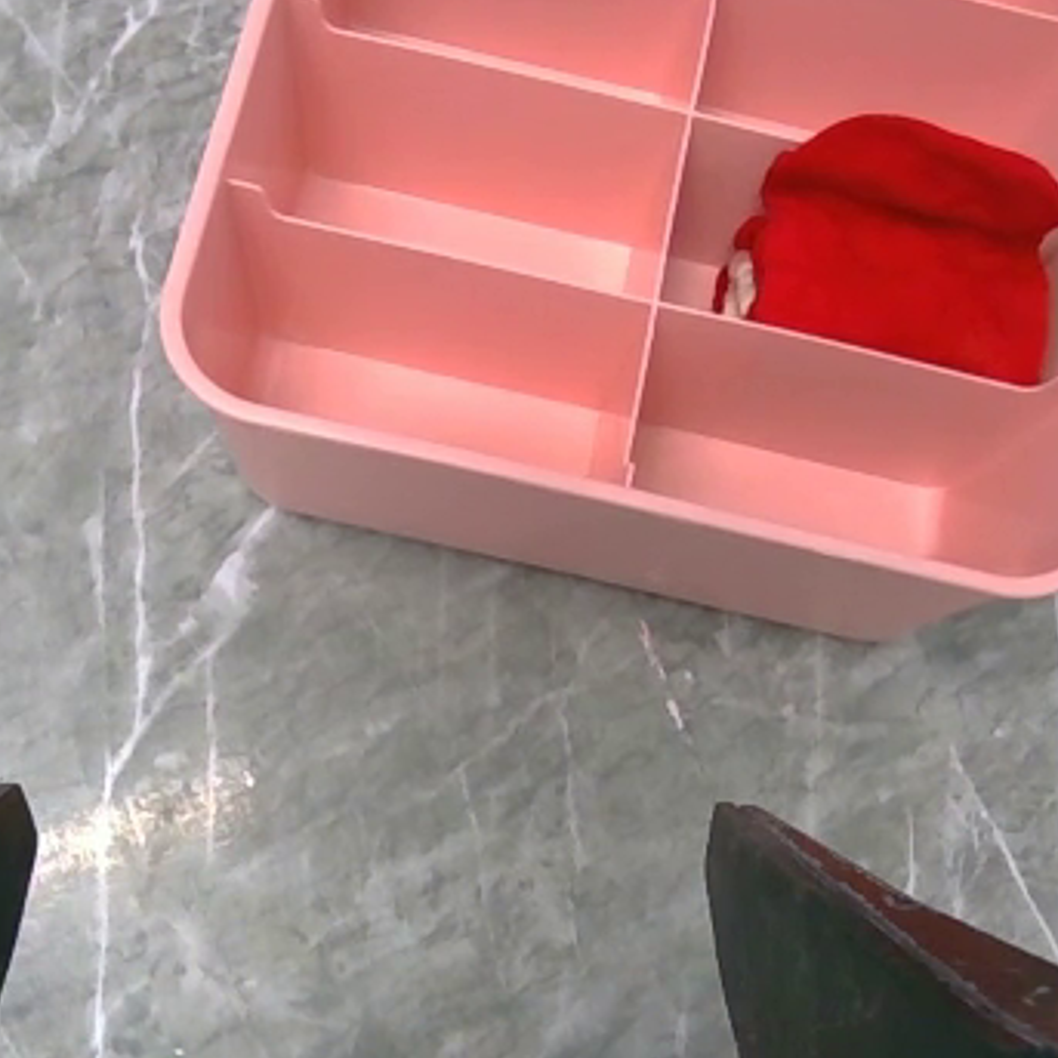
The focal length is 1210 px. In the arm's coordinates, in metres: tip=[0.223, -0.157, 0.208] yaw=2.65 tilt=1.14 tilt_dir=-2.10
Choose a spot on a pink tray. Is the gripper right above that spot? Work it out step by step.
Pink tray: pixel (491, 149)
Where the gripper would land: (333, 922)
Error right in the image: about 0.039 m
Error up in the image: about 0.223 m
Image right, in the arm's axes = (cos(yaw), sin(yaw)) = (cos(2.65), sin(2.65)) = (-0.882, 0.472)
Image up, in the arm's axes = (-sin(yaw), cos(yaw)) = (-0.472, -0.882)
Move = error right * image right + error up * image up = 0.039 * (-0.882, 0.472) + 0.223 * (-0.472, -0.882) = (-0.140, -0.178) m
Target = tip + move = (0.223, -0.157) + (-0.140, -0.178) = (0.083, -0.335) m
Distance to move = sqrt((-0.140)^2 + (-0.178)^2) = 0.226 m
Lined up (within 0.02 m)? 0.226 >= 0.02, so no
